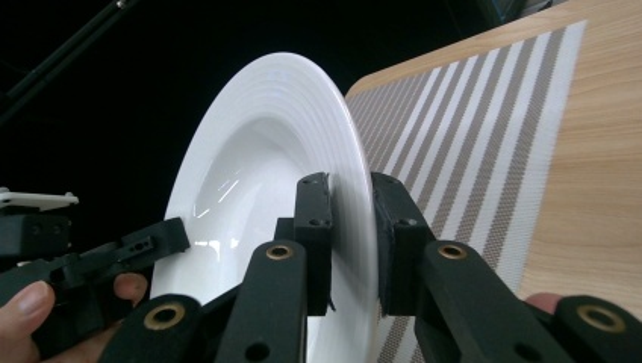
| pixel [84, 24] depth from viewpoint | 84 centimetres |
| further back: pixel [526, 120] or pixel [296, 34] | pixel [296, 34] |
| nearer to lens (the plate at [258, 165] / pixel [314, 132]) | pixel [314, 132] |
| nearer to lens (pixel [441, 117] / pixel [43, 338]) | pixel [43, 338] |
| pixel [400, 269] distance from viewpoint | 7 centimetres |
